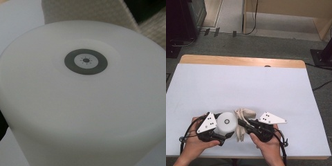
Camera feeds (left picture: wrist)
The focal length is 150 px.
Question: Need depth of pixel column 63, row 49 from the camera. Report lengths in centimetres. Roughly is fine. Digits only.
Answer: 7

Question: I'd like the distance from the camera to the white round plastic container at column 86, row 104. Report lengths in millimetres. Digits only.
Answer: 47

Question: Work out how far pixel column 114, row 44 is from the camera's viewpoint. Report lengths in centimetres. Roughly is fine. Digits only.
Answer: 7

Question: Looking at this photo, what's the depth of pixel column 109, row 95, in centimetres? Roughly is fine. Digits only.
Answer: 5

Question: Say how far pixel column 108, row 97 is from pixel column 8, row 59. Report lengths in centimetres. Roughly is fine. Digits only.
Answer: 4

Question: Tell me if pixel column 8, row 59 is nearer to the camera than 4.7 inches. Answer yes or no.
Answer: yes

